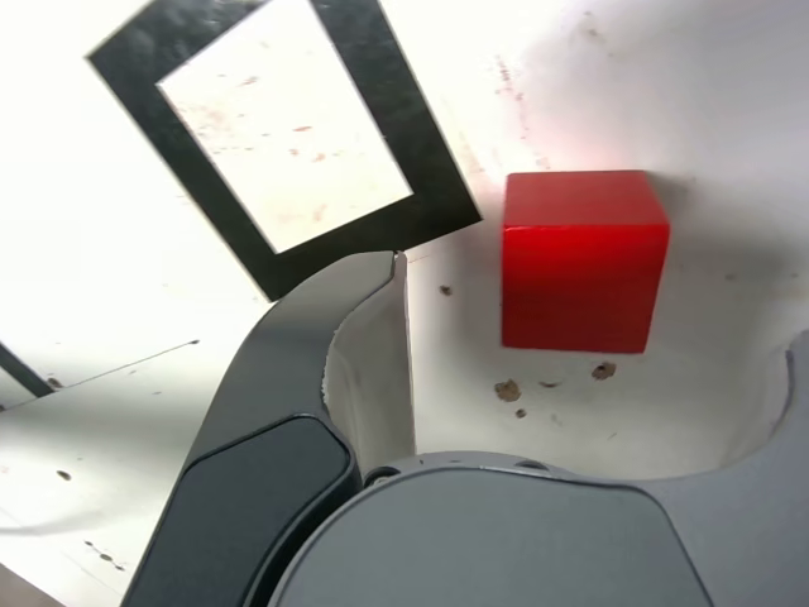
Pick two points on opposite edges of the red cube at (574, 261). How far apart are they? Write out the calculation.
Actual size ~ 3.7 cm
Endpoints: (502, 261), (664, 261)
Size in the image = 664 - 502 = 162 px
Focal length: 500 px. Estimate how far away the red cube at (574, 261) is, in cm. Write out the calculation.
Distance from the camera = focal length * actual size / size in the image = 500 * 3.7 / 162 = 11.4 cm
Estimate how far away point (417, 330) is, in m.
0.202
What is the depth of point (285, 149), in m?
0.168
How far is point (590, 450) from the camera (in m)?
0.221
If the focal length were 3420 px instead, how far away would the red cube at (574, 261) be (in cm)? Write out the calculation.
Distance from the camera = focal length * actual size / size in the image = 3420 * 3.7 / 162 = 78.1 cm
